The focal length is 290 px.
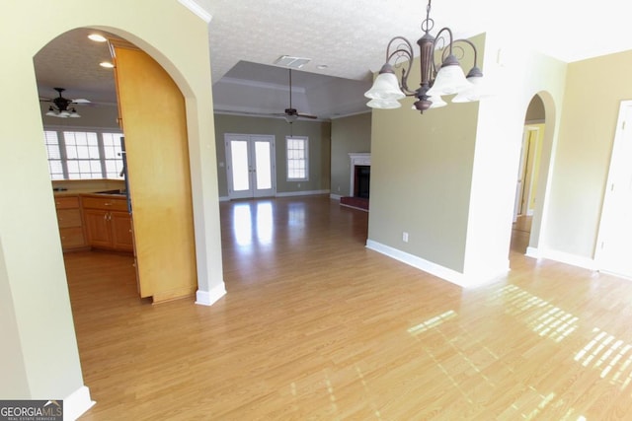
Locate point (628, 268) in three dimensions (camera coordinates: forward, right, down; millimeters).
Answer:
(3482, 3770, 703)

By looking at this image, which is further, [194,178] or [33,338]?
[194,178]

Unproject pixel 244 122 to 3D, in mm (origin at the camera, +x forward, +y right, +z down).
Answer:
(9164, -2273, -2790)

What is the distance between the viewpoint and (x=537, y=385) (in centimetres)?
185

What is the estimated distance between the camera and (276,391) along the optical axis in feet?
5.92

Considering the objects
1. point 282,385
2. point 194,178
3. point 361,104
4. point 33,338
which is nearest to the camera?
point 33,338

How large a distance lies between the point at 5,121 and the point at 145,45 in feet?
3.83

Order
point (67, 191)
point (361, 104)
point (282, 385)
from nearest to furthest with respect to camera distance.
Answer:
point (282, 385) → point (67, 191) → point (361, 104)

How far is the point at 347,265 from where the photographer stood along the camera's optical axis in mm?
3906

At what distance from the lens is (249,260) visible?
13.5ft

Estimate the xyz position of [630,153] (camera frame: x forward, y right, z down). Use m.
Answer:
(3.38, 3.68, -0.67)

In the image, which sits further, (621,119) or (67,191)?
(67,191)

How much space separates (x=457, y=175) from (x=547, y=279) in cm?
172

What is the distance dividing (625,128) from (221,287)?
4.96 m

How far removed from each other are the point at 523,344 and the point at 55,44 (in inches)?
225

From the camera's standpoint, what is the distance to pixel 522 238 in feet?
16.9

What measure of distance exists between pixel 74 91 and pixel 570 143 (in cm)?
892

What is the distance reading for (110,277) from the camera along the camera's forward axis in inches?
137

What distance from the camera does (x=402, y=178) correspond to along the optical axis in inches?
154

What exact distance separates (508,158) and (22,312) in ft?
13.8

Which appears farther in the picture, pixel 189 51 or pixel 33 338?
pixel 189 51

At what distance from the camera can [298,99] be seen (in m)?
8.77

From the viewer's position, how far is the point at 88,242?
4418mm
